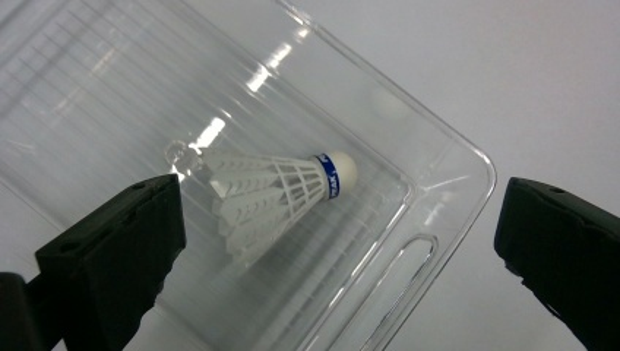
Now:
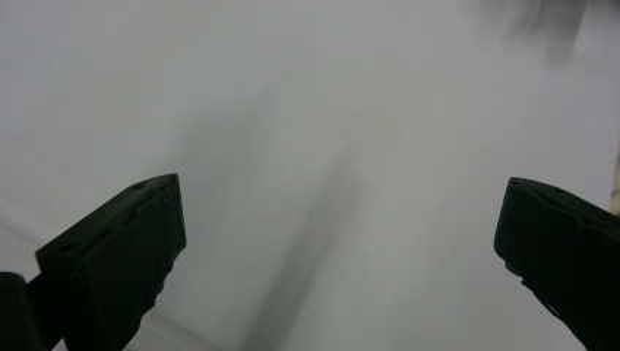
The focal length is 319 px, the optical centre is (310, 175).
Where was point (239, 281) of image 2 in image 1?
[409, 114]
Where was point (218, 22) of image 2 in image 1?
out of view
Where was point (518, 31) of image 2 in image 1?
out of view
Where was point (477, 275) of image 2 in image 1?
out of view
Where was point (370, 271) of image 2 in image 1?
[533, 130]
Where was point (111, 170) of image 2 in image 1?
out of view
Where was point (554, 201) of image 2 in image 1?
on the gripper
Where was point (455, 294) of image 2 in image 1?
[612, 168]
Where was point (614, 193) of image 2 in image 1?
out of view
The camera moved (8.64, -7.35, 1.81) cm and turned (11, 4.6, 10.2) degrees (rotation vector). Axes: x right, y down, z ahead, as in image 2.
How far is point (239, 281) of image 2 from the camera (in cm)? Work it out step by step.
Same point in image 1: (409, 114)
Lens distortion: small
Without the rotation = (409, 114) rotated by (-11, -4.6, -10.2) degrees = (373, 163)
Shift in x = 373 - 239 = 134 px
Pixels from centre = 373 - 310 = 63 px
Depth = (focal length * move right - pixels from centre * move ahead) / shift = (319 * 8.64 - 63 * 1.81) / 134 = (2756.16 - 114.03) / 134 = 2642.13 / 134 = 19.7 cm
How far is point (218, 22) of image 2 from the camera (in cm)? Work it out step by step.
Same point in image 1: out of view, so can't triangulate
Depth by eye ~ 25.5 cm
